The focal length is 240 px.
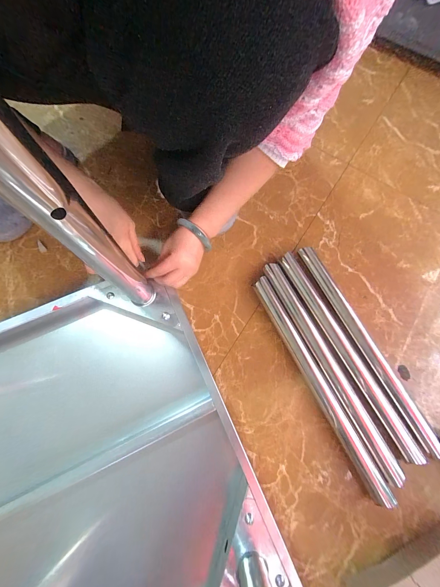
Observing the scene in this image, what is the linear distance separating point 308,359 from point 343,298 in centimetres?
12.1

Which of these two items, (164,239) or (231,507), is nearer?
(231,507)

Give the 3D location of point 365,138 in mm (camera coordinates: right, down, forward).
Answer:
(317, -338, 524)

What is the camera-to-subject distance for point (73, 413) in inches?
15.67

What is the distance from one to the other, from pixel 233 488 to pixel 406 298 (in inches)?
16.91

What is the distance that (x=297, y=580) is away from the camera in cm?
29.8

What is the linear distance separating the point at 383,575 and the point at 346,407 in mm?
226

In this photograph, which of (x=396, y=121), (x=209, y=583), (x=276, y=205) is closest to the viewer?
(x=209, y=583)

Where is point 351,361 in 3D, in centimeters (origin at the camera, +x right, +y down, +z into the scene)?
(21.0, 10.9, 38.2)

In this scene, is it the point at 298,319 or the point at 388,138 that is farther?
the point at 388,138

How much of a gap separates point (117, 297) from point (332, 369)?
0.36 meters

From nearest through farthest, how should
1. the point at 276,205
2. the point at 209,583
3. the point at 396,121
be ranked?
the point at 209,583 → the point at 276,205 → the point at 396,121

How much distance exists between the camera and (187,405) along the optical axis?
37.1 centimetres

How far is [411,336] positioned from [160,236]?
489mm

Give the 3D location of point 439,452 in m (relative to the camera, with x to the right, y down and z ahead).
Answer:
(0.330, 0.238, 0.357)

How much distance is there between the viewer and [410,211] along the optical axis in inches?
18.83

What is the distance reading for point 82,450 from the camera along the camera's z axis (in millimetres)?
366

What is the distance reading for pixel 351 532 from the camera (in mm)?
349

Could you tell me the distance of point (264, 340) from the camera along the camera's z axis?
1.350 ft

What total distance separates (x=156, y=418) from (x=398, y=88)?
0.87m

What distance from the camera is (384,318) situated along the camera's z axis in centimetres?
42.0

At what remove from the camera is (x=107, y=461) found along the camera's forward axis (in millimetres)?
353

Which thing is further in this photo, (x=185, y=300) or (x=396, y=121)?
(x=396, y=121)
